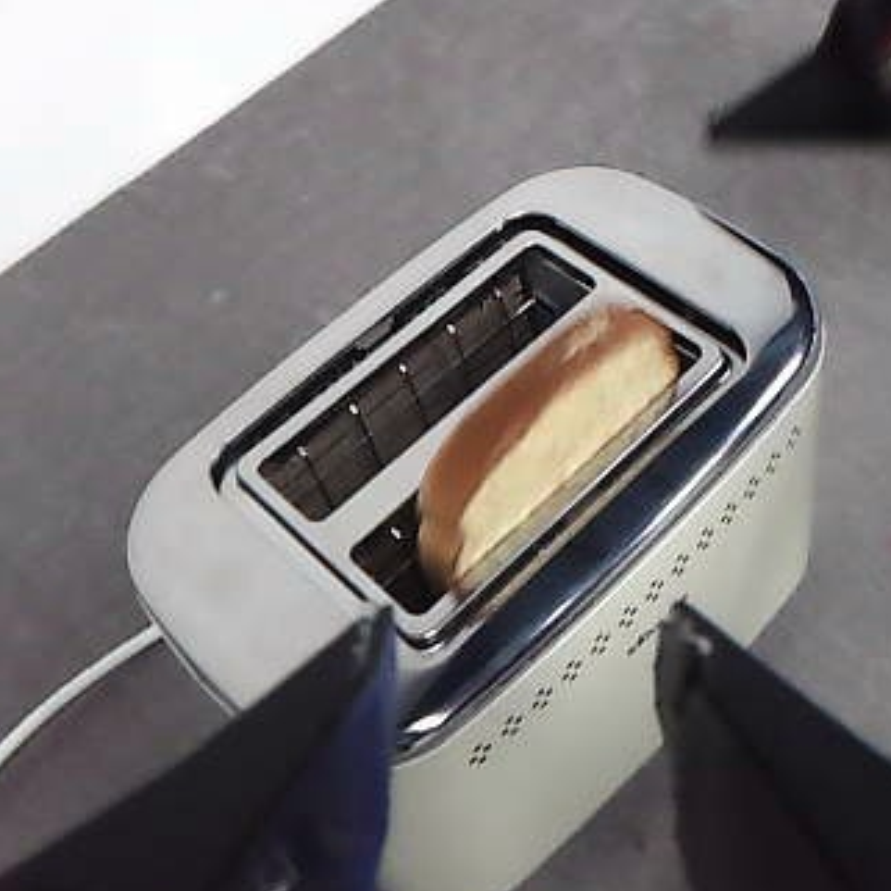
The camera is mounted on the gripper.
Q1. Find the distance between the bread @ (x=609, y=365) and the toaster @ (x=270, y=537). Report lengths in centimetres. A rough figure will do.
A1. 13 cm

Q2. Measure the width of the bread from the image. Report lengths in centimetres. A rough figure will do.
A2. 4 cm

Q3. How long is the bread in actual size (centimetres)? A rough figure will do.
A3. 11 cm

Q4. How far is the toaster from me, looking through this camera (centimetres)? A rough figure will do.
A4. 43 cm

